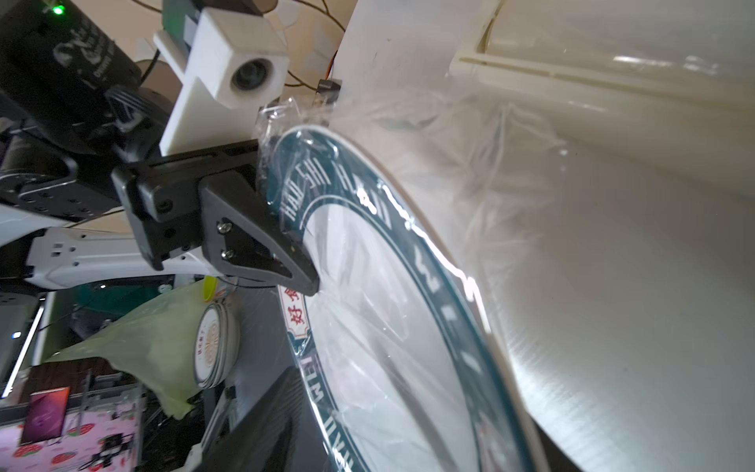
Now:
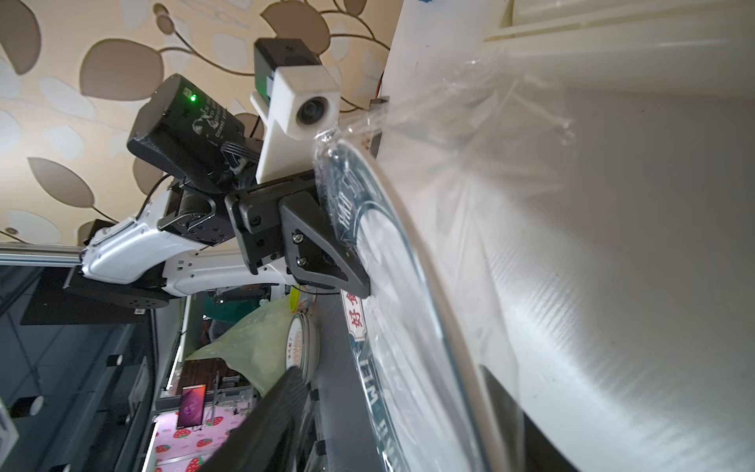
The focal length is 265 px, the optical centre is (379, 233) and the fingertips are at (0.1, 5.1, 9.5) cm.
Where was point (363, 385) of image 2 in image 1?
[305, 383]
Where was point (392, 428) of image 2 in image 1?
[342, 425]
